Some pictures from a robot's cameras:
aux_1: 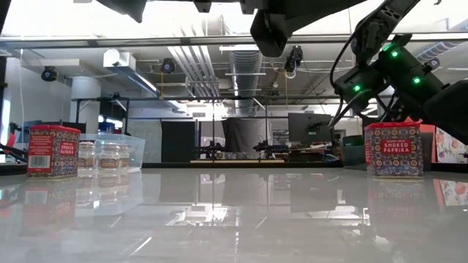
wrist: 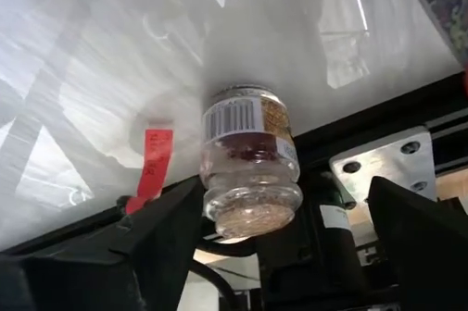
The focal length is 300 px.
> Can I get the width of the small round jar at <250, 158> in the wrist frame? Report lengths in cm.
4.0
